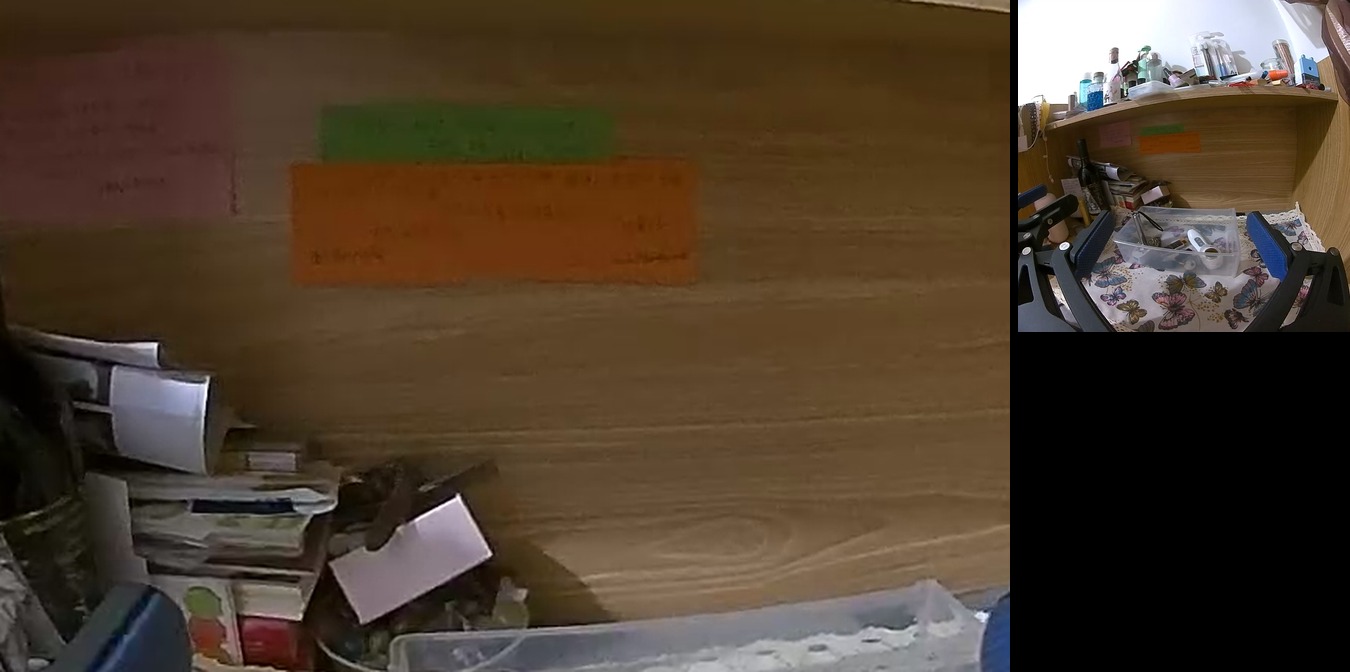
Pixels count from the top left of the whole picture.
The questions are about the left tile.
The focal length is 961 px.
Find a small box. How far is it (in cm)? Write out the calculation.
Location: (419, 562)
Edges: (344, 596), (478, 525)
Apparent span = √((478 − 344)² + (596 − 525)²) = 152 px
Physical span ≈ 7.3 cm
Depth = focal length × physical span / apparent span = 961 × 7.3 / 152 = 46.2 cm
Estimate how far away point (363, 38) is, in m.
0.45
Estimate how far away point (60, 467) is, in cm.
30.5
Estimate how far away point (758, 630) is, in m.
0.43
